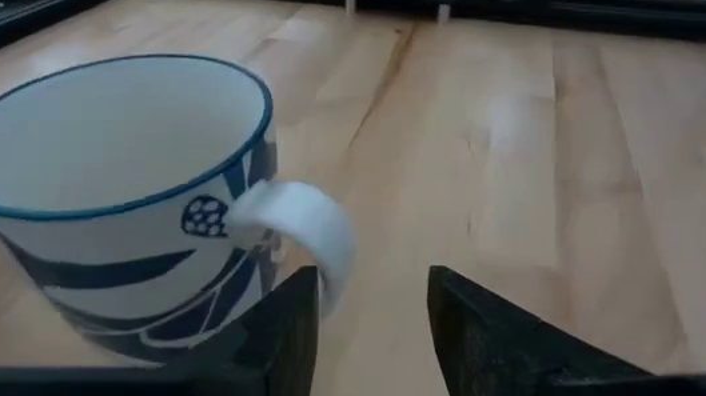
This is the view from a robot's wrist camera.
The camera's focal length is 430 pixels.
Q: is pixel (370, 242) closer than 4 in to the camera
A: No
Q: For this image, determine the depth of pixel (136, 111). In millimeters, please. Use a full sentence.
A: Pixel (136, 111) lies at roughly 151 mm from the camera.
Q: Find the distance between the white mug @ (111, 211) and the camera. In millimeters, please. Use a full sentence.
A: In camera coordinates, the white mug @ (111, 211) has a depth of 97 mm.
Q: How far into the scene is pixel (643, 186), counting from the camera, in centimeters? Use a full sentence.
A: Pixel (643, 186) has a depth from the camera of 27.4 cm.
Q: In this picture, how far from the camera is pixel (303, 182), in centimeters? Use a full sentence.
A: The estimated depth of pixel (303, 182) from the camera is 27.2 cm.
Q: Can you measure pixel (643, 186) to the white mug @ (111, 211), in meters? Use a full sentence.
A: Pixel (643, 186) and the white mug @ (111, 211) sit about 0.297 m from each other.
